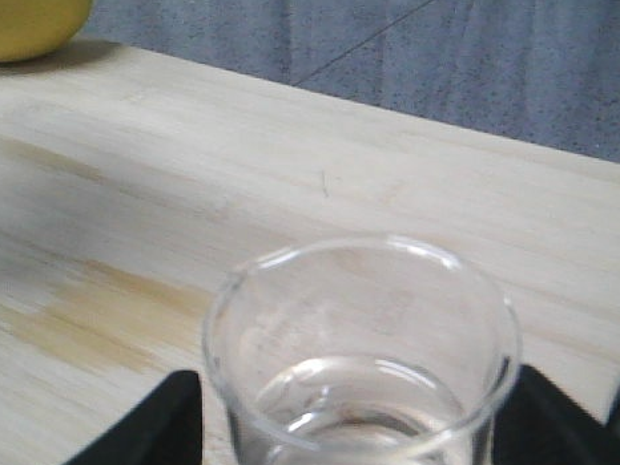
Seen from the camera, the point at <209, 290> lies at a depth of 20.0 cm.
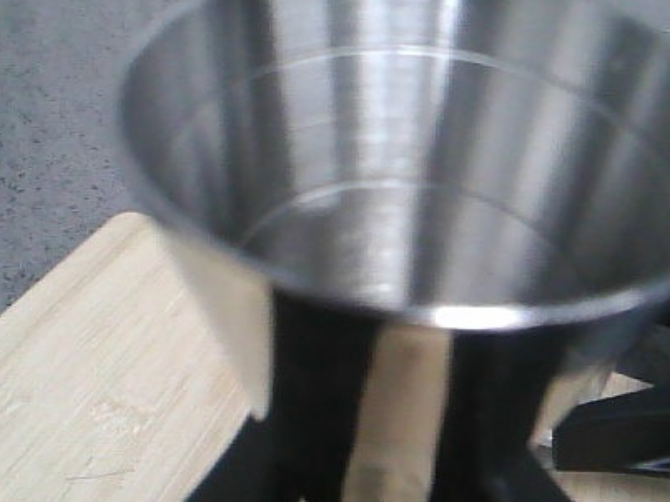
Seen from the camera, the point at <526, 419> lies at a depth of 7.0 cm.
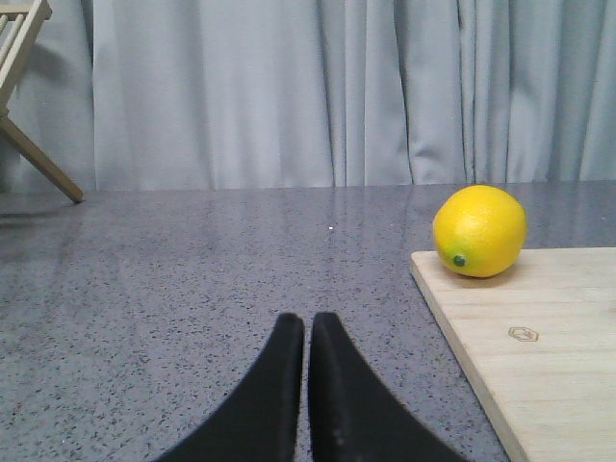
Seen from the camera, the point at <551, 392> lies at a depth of 24.1 cm.
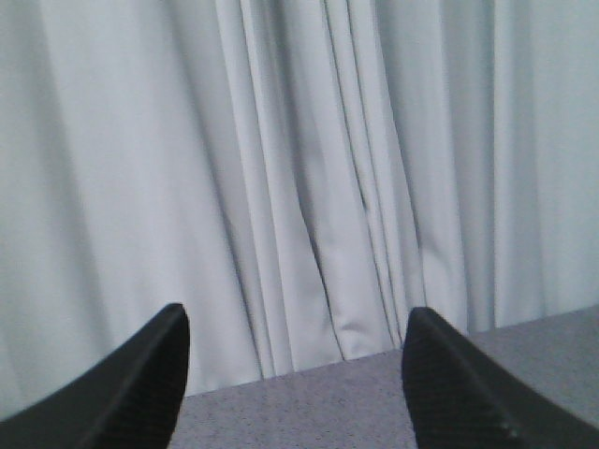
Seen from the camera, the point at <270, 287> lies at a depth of 64.5 cm.
